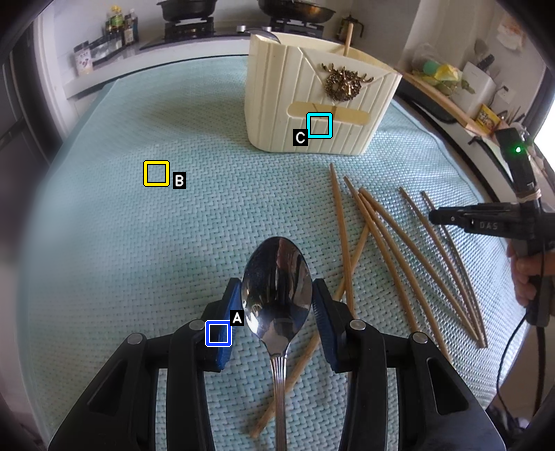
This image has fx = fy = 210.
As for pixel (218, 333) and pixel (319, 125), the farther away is pixel (319, 125).
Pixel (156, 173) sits 199 mm from the camera.
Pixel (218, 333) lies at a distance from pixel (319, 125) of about 215 mm.
